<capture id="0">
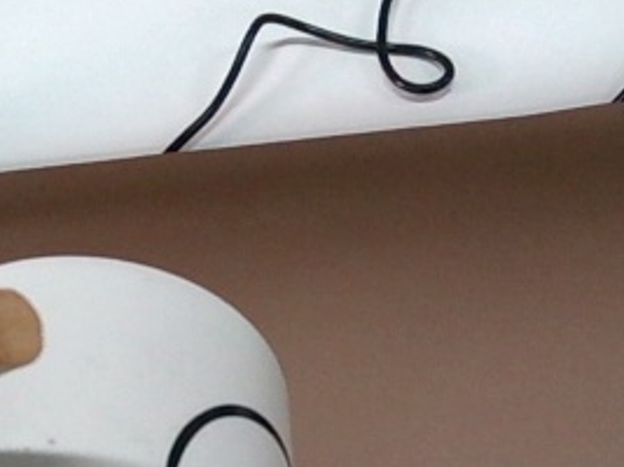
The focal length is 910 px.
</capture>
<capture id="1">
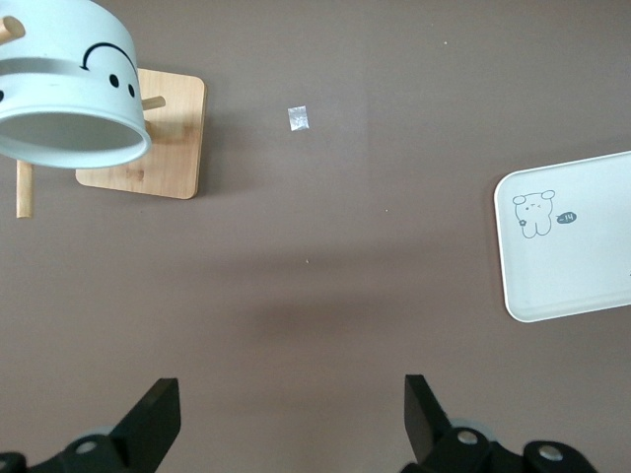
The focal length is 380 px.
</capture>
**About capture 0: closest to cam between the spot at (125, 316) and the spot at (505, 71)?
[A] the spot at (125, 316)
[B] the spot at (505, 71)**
A

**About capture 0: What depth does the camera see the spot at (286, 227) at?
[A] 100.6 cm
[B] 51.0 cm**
B

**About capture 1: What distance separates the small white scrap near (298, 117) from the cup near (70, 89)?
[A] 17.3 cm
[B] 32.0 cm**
B

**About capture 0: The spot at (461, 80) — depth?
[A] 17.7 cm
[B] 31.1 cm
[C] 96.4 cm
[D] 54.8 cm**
D

